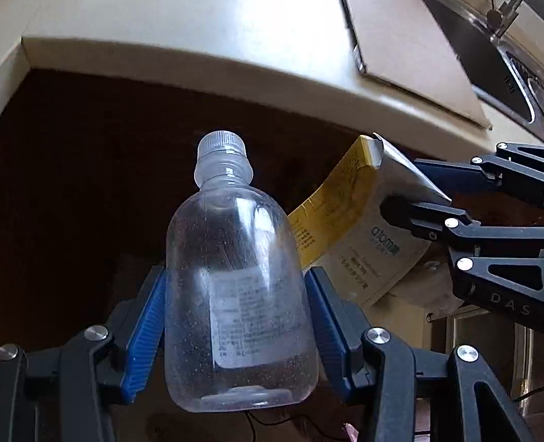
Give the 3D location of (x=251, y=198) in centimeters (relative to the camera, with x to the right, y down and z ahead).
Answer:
(-0.8, -0.9, 11.9)

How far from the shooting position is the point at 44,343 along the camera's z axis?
38.0 centimetres

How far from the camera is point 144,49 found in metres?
0.195

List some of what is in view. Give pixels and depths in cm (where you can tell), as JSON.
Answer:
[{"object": "steel sink", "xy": [515, 74]}, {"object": "flat cardboard sheet", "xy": [397, 28], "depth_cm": 28.8}, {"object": "clear plastic bottle", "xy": [236, 288]}, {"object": "cream counter", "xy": [183, 18], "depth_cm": 21.3}]

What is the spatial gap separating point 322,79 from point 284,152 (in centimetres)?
10.1

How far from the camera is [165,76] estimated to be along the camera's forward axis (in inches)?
8.54

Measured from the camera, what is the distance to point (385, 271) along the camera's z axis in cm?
17.6

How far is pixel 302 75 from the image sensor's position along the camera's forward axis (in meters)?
0.217

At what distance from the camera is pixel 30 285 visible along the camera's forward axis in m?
0.323

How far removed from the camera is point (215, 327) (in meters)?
0.095

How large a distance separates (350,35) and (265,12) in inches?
3.36

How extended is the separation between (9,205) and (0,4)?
0.744ft

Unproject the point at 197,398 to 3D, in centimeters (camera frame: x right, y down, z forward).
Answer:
(-2.1, 5.6, 8.6)

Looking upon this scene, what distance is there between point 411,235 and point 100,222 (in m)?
0.589

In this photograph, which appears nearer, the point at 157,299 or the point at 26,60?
the point at 157,299

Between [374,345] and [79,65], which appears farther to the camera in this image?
[79,65]

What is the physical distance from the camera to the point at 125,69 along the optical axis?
21.1cm

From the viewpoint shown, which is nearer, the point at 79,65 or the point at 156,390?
the point at 79,65
